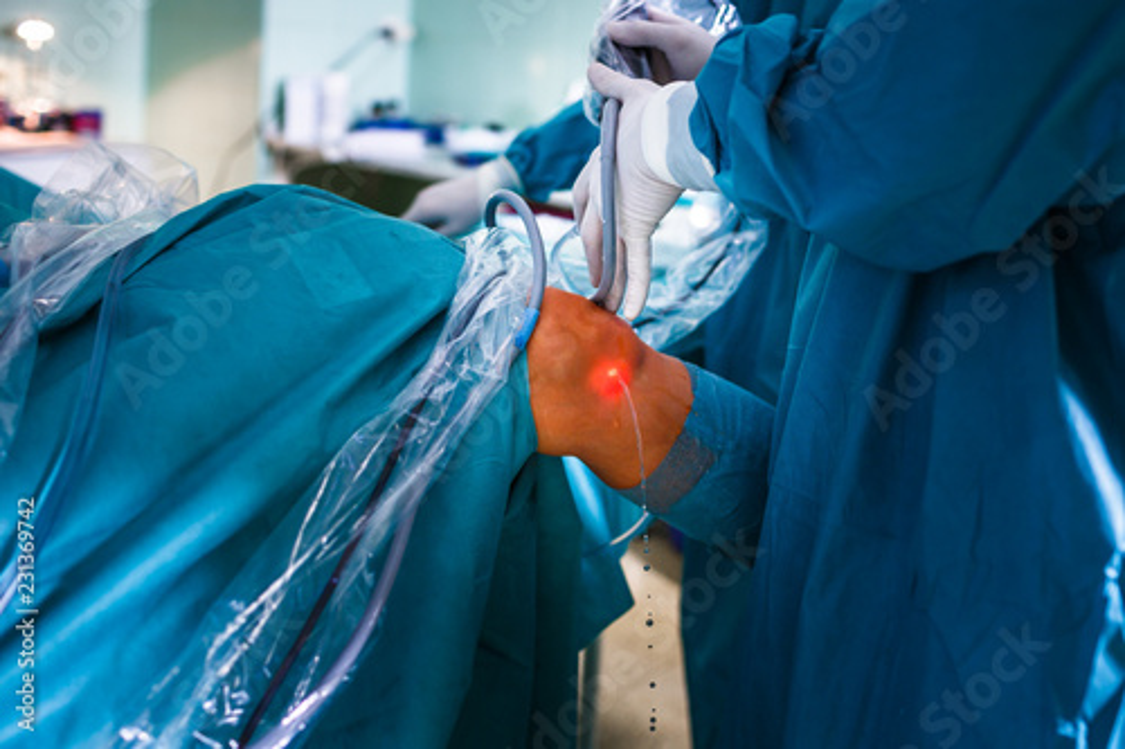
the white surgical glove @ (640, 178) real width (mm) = 97
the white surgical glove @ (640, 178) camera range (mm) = 884
